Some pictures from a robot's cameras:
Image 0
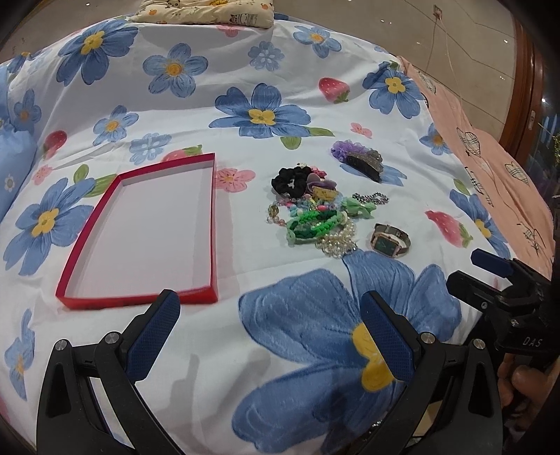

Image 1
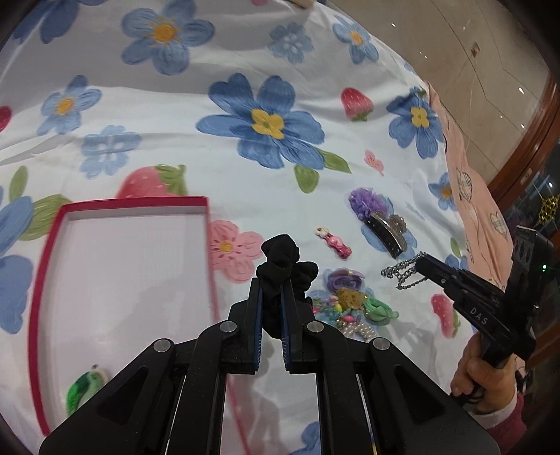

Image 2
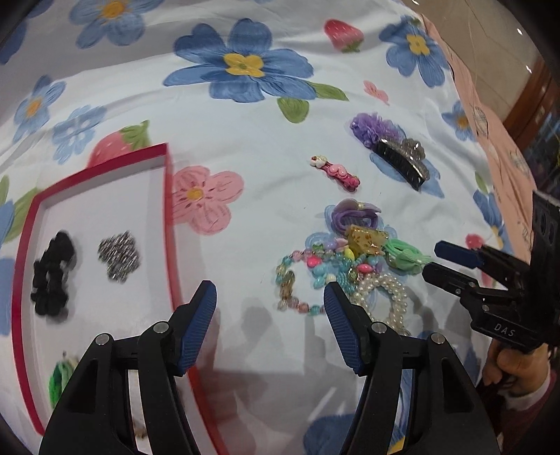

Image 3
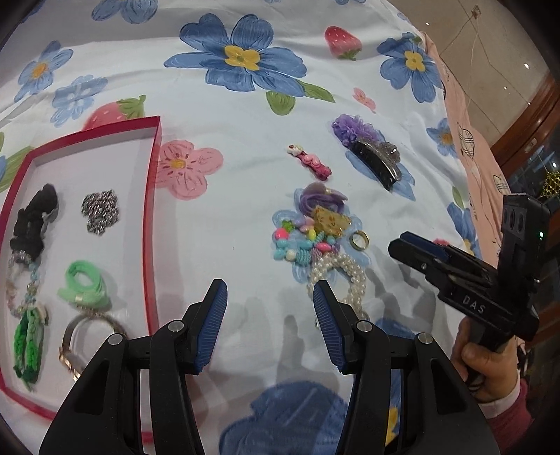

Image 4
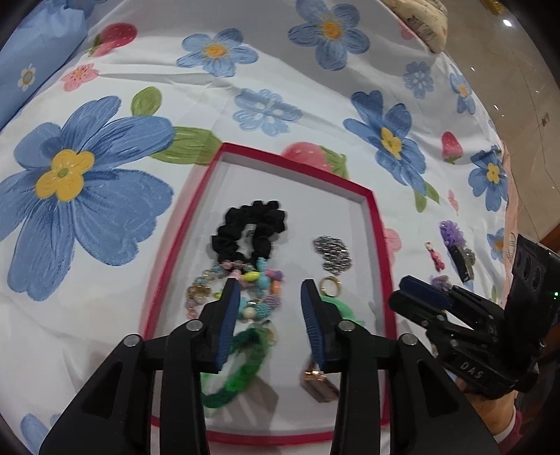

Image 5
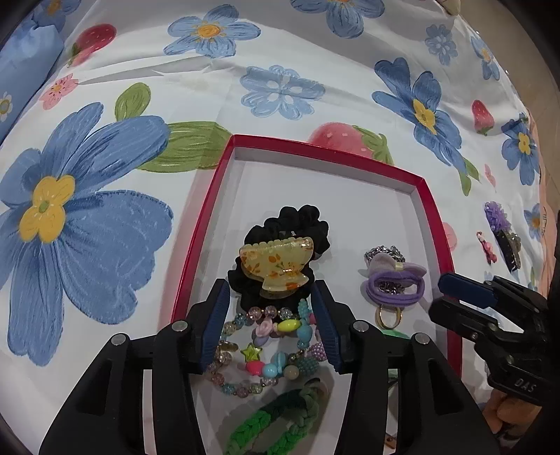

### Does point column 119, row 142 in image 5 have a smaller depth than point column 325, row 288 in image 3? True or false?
False

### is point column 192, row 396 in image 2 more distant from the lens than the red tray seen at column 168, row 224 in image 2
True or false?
False

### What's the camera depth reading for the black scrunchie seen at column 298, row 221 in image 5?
Approx. 6.0 inches

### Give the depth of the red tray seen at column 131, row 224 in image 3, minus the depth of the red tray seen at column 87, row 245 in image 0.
-3.1 inches

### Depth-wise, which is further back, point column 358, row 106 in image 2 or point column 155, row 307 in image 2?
Point column 358, row 106 in image 2

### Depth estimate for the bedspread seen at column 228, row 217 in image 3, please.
Approx. 7.5 inches

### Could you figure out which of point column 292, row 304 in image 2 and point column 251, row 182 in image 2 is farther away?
Point column 251, row 182 in image 2

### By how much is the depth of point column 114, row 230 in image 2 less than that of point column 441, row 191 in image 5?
2.3 inches

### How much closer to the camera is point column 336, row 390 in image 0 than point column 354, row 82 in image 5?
5.6 inches

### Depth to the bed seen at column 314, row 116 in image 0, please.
Approx. 23.1 inches

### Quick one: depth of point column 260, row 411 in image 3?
Approx. 4.0 inches

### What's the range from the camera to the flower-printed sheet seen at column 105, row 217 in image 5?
Approx. 5.2 inches

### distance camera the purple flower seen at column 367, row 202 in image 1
Approx. 14.3 inches

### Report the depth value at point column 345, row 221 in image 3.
Approx. 8.0 inches

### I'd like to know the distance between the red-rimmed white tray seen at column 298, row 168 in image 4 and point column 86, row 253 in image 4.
Approx. 10.0 inches

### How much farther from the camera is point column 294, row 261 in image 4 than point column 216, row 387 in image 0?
3.4 inches

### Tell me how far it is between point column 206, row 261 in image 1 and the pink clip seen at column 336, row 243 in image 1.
Approx. 6.9 inches

